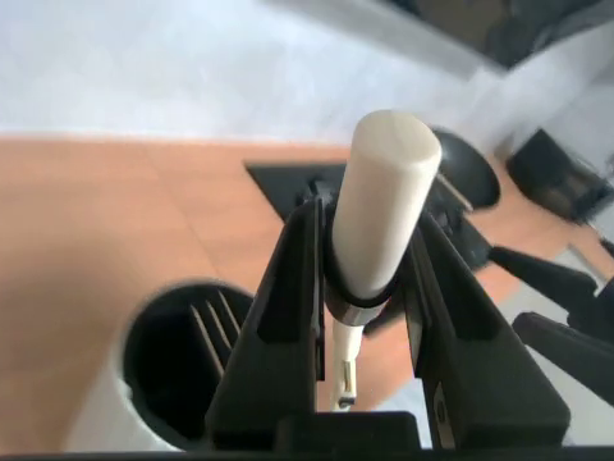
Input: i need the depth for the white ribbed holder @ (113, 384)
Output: Roughly 27.2 centimeters.
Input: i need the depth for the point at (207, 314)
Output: Roughly 33.8 centimeters.
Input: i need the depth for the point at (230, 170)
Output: Roughly 82.9 centimeters.
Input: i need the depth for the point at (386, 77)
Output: Roughly 100.4 centimeters.
